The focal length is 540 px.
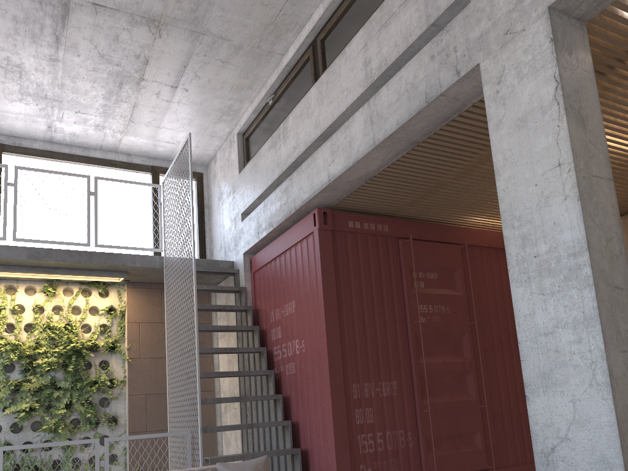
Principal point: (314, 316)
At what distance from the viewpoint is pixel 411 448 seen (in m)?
5.65

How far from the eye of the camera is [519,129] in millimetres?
3175

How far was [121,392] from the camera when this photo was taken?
7424mm

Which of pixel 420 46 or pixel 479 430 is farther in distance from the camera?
pixel 479 430

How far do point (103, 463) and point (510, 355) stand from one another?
474 centimetres

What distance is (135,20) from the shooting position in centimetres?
543

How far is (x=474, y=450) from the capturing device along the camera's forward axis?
19.6ft

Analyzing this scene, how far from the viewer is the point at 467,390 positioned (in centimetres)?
614

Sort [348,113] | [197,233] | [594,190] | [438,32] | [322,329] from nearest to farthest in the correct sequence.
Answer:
[594,190] → [438,32] → [348,113] → [322,329] → [197,233]

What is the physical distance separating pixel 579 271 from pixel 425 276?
11.0ft

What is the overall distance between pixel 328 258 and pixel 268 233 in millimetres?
1209

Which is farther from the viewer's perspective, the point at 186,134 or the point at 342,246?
the point at 186,134

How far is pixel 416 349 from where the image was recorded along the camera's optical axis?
5871 millimetres

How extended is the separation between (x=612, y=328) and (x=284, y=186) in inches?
161

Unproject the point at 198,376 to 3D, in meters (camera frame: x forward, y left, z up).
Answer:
(5.49, 1.18, -0.62)

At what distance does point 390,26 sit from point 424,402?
3.61 m

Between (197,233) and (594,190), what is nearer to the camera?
(594,190)

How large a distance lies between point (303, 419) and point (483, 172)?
3118 mm

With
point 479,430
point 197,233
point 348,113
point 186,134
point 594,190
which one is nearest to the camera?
point 594,190

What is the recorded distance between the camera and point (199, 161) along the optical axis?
27.9 ft

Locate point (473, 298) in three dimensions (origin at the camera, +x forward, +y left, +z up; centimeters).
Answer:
(622, -184, 21)

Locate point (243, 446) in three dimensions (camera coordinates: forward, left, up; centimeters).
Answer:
(707, 93, -171)

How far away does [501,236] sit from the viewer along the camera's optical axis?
6878 millimetres
